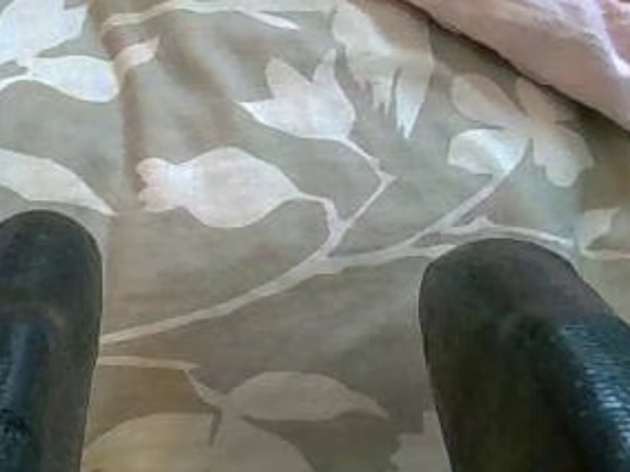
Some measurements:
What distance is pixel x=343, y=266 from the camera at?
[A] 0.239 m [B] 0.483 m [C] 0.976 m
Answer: [A] 0.239 m
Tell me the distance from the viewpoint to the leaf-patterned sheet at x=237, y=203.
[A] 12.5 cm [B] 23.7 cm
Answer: [B] 23.7 cm
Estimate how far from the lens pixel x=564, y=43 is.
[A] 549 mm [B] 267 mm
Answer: [B] 267 mm
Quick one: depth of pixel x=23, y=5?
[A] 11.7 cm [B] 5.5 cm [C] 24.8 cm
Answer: [C] 24.8 cm
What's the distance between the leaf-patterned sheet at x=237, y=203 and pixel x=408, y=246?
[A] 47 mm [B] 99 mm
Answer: [A] 47 mm
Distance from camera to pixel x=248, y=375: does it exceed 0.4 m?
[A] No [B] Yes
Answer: [A] No
